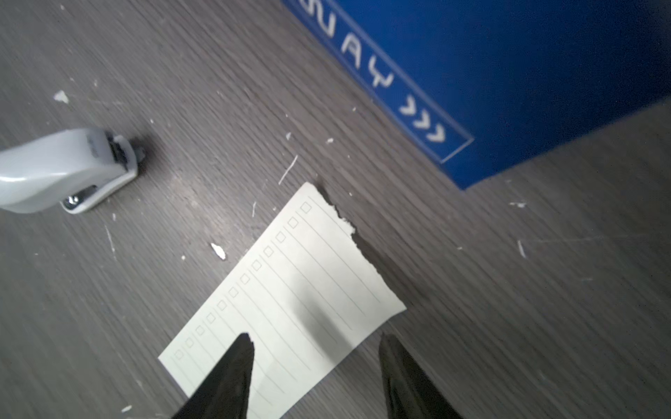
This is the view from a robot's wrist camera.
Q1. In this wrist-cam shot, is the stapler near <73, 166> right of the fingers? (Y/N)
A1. N

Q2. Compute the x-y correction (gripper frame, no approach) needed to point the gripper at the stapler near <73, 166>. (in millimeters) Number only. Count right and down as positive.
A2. [-116, -57]

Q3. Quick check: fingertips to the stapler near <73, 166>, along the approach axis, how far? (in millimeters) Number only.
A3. 42

